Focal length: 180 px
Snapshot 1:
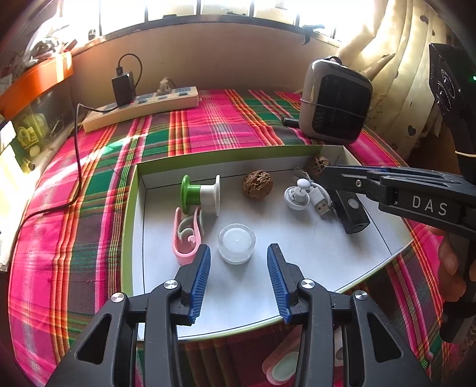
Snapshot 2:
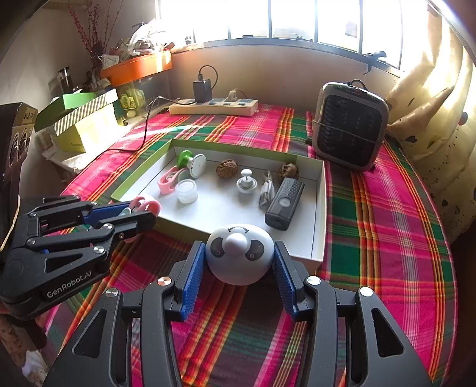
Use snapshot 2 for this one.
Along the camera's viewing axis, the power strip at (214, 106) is 43.6 centimetres out.
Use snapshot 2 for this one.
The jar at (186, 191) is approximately 2.8 centimetres in width.
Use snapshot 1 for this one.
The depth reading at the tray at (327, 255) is 14.4 centimetres.
